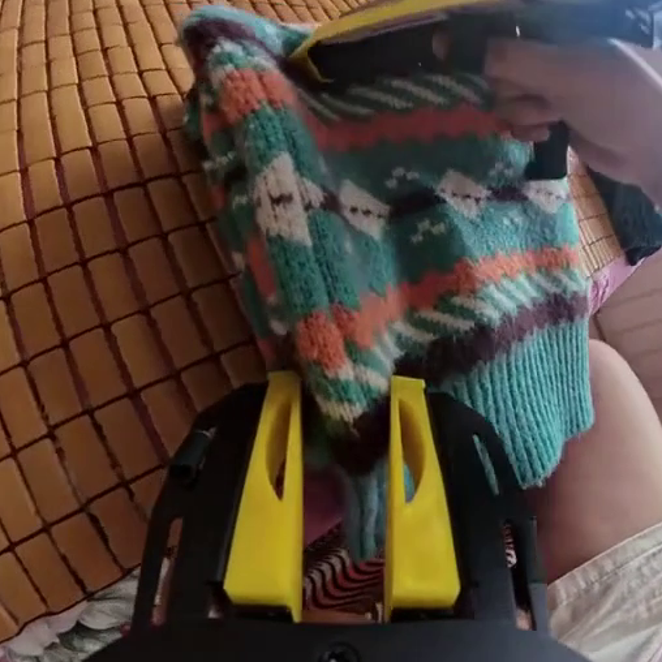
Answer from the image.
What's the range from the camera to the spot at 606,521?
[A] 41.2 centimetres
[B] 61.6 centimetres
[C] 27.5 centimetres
A
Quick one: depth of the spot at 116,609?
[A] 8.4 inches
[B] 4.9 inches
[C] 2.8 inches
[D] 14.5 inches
A
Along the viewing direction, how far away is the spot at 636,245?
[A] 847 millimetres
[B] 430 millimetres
A
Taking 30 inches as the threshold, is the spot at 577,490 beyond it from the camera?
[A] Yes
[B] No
B
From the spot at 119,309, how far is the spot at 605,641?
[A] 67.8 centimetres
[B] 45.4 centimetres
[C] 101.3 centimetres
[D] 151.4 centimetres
A
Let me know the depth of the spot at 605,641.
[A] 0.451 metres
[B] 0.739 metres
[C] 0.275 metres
C
